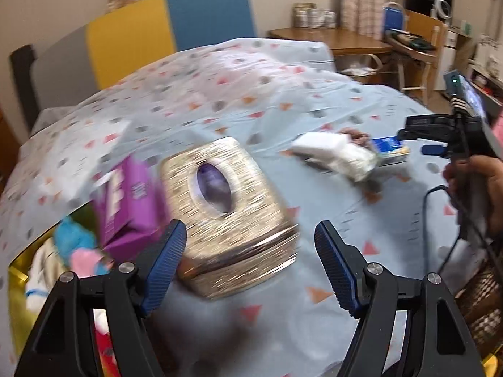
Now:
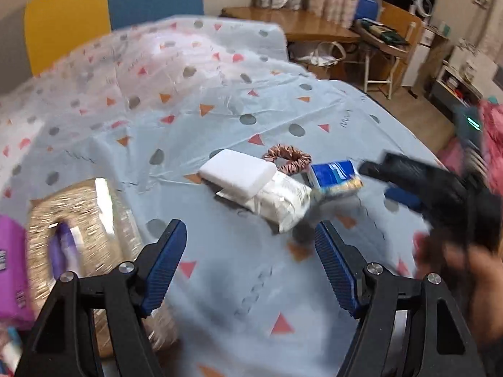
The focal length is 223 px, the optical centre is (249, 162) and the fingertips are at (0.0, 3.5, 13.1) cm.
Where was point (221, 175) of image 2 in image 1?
[310, 145]
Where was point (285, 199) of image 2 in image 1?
[357, 159]
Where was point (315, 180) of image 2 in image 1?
[375, 148]
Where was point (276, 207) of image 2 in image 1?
[352, 165]
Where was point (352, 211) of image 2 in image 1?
[404, 171]
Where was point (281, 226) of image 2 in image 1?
[356, 179]
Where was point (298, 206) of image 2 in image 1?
[366, 164]
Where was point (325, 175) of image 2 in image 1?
[382, 145]
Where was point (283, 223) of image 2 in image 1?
[357, 176]
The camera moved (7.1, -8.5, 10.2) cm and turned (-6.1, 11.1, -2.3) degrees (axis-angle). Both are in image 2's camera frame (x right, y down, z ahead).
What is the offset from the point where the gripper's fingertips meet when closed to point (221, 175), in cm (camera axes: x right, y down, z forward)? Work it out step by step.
Same point in image 1: (310, 145)
Lens distortion: small
Corrected for the turn = (310, 145) rotated by (6.1, -11.1, 2.3) degrees = (267, 123)
Disparity in y = 123 − 175 = -52 px
Pixels from centre = 123 − 162 = -39 px
Depth = (focal length × move down − pixels from centre × move ahead) ÷ disparity = (223 × (-8.5) − (-39) × 10.2) ÷ (-52) = (-1895.5 − (-397.8)) ÷ (-52) = -1497.7 ÷ (-52) = 28.8 cm
Right of the camera ≈ -3.8 cm
Down from the camera ≈ 1.7 cm
Offset = (right, down, depth) − fingertips = (-3.8, 1.7, 28.8) − (0.0, 3.5, 13.1) = (-3.8, -1.8, 15.7) cm
Between the fingers? no
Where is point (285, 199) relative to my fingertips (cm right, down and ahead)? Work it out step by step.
Same point in image 1: (357, 159)
Lens distortion: small
Corrected for the turn = (357, 159) rotated by (6.1, -11.1, 2.3) degrees = (309, 139)
Disparity in y = 139 − 199 = -60 px
Pixels from centre = 139 − 162 = -23 px
Depth = (focal length × move down − pixels from centre × move ahead) ÷ disparity = (223 × (-8.5) − (-23) × 10.2) ÷ (-60) = (-1895.5 − (-234.6)) ÷ (-60) = -1660.9 ÷ (-60) = 27.7 cm
Right of the camera ≈ 4.5 cm
Down from the camera ≈ 4.8 cm
Offset = (right, down, depth) − fingertips = (4.5, 4.8, 27.7) − (0.0, 3.5, 13.1) = (4.5, 1.3, 14.6) cm
Between the fingers? no
